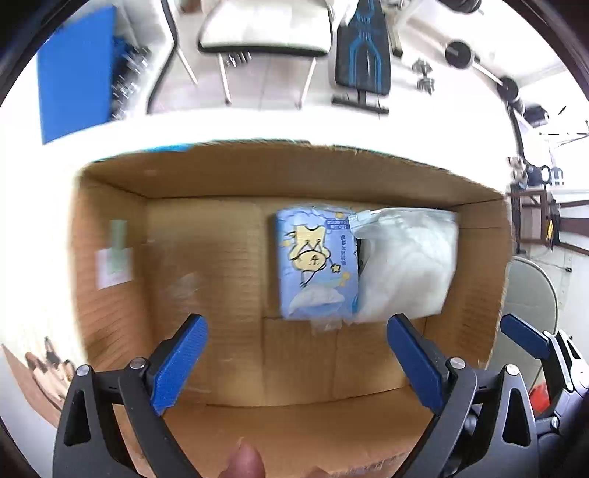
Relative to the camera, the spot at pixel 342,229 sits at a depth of 8 in.
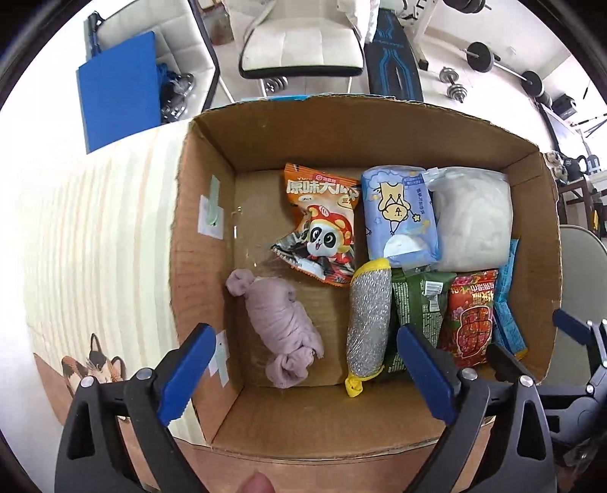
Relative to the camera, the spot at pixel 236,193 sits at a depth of 10 in.
